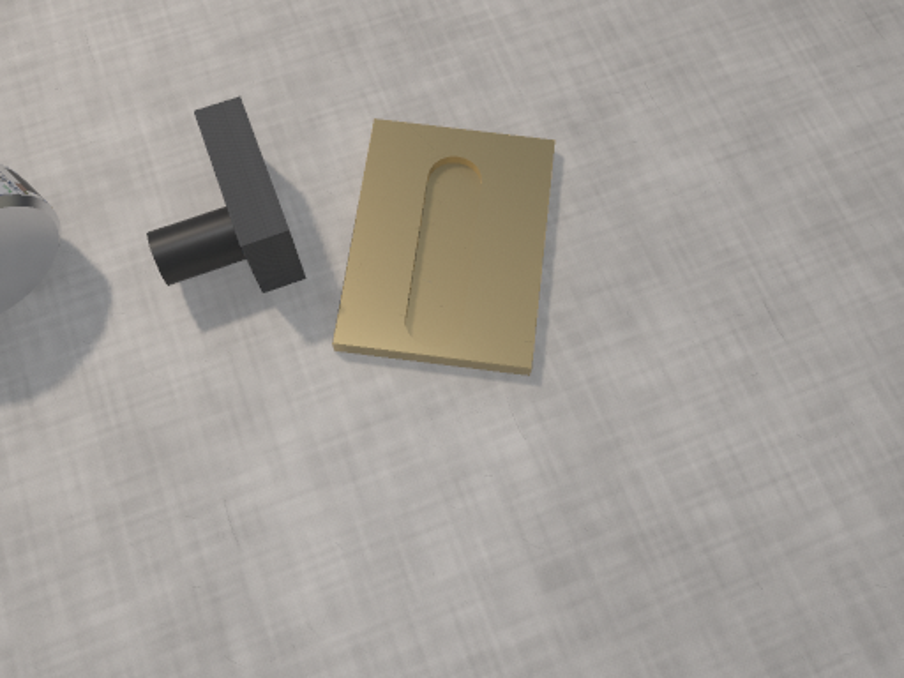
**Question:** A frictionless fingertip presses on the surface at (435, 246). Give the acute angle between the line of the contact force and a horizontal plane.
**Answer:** About 90°

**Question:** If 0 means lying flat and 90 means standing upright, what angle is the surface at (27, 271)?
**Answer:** About 90°

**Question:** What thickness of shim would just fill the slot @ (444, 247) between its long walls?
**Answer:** About 0.031 m

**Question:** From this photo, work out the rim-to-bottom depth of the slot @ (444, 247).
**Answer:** About 0.007 m

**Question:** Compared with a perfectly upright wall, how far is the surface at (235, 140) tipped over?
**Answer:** About 90°

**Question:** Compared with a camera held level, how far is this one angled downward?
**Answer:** About 70°

